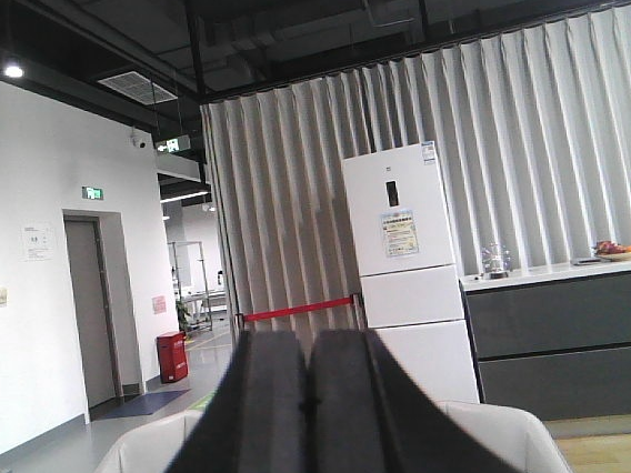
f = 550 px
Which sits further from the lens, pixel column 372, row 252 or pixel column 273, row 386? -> Pixel column 372, row 252.
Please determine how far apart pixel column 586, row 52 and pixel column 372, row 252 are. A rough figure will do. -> 7 feet.
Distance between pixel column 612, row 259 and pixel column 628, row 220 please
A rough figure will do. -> 2 feet.
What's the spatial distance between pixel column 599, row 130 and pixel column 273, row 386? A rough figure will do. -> 15 feet.
